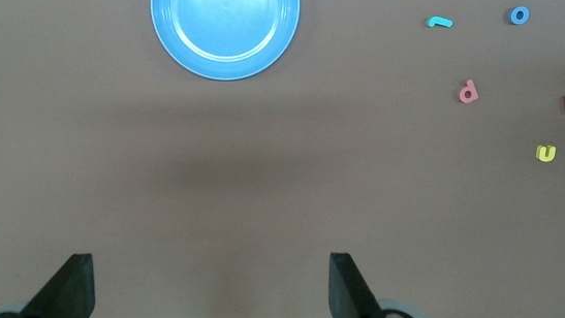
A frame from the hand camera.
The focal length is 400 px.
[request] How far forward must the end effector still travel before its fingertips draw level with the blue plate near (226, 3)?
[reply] Roughly 0.399 m.
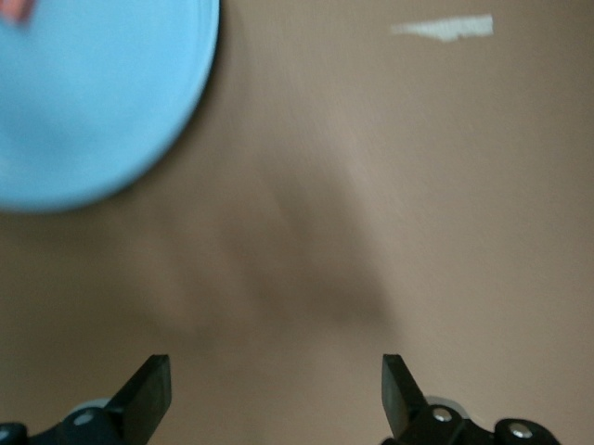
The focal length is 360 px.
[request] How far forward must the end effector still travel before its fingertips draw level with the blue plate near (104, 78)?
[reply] Roughly 0.037 m.
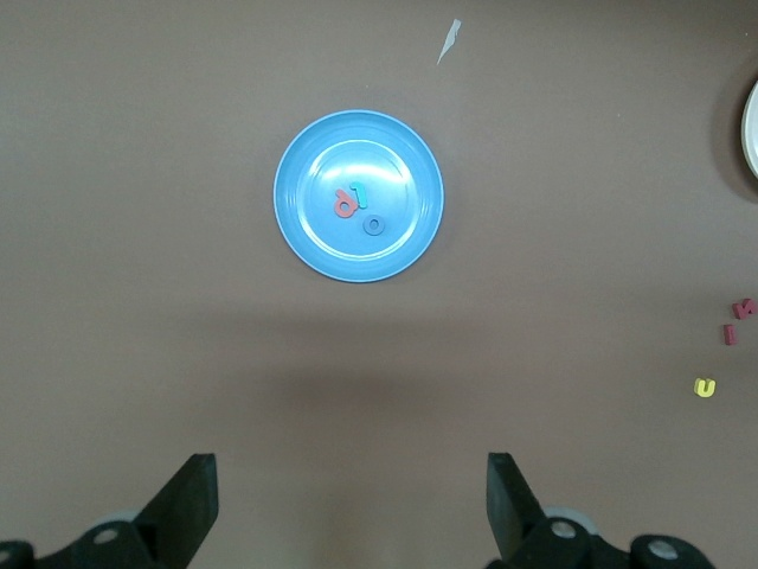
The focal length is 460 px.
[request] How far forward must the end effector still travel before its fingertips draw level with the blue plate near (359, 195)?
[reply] Roughly 0.401 m.
